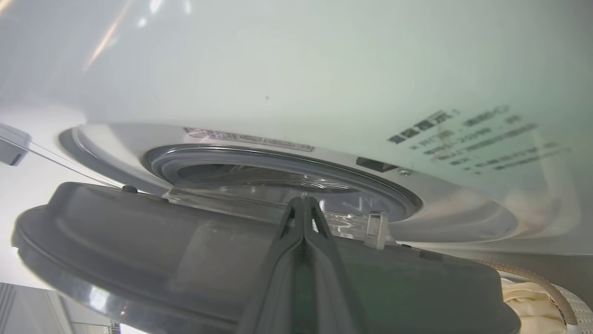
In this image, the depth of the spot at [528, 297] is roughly 35 centimetres.
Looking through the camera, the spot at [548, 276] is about 28 centimetres away.
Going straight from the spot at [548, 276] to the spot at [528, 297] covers 11 centimetres.
